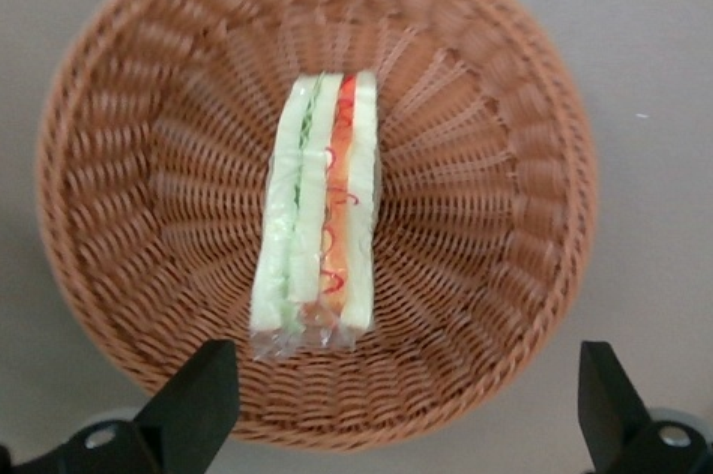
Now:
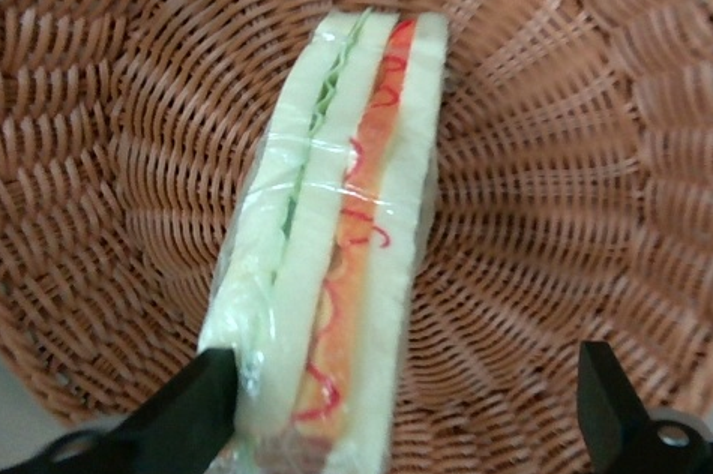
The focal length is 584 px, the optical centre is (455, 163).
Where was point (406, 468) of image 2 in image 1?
[379, 388]
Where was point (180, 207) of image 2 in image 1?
[204, 218]
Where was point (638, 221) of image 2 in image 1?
[515, 192]
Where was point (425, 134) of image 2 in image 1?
[371, 140]
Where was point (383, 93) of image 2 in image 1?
[341, 121]
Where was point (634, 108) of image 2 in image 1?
[500, 118]
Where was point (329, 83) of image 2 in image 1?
[307, 118]
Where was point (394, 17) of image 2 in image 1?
[340, 75]
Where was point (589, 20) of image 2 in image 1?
[463, 66]
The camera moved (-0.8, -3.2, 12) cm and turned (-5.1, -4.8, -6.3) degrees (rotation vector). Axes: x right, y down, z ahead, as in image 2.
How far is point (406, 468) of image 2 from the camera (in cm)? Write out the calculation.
Same point in image 1: (379, 388)
Lens distortion: small
Corrected for the turn = (379, 388) rotated by (5.1, 4.8, 6.3) degrees = (409, 322)
Parallax in y = 322 − 468 = -146 px
Pixels from centre = 322 − 163 = 159 px
Depth = (focal length × move down − pixels from centre × move ahead) / parallax = (584 × (-3.2) − 159 × 12) / (-146) = (-1868.8 − 1908) / (-146) = -3776.8 / (-146) = 25.9 cm
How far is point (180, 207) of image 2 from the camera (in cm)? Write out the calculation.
Same point in image 1: (204, 218)
Lens distortion: small
Corrected for the turn = (204, 218) rotated by (5.1, 4.8, 6.3) degrees = (259, 141)
Parallax in x = 259 − 180 = 79 px
Pixels from centre = 259 − 455 = -196 px
Depth = (focal length × move right − pixels from centre × move ahead) / parallax = (584 × (-0.8) − (-196) × 12) / 79 = (-467.2 − (-2352)) / 79 = 1884.8 / 79 = 23.9 cm
